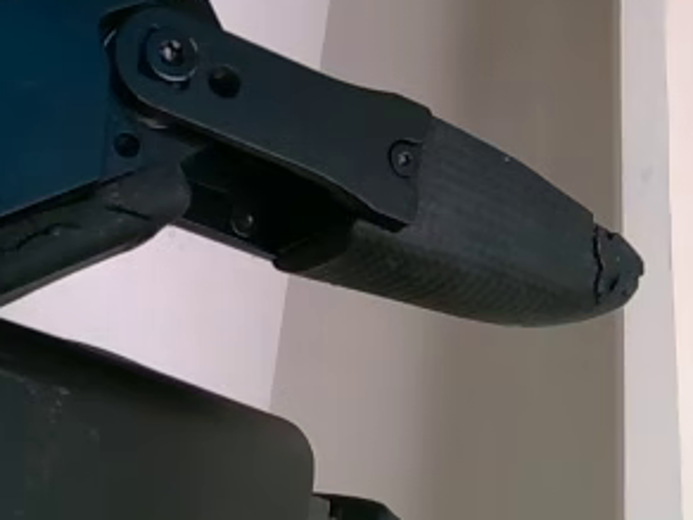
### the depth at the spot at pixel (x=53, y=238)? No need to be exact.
about 8 cm

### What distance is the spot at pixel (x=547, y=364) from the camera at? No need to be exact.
about 79 cm

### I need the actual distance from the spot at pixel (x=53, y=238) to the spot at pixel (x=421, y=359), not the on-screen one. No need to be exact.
about 72 cm

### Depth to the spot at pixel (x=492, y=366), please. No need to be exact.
about 79 cm

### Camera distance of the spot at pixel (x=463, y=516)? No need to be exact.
about 76 cm

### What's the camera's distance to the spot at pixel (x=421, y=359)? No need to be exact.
about 79 cm

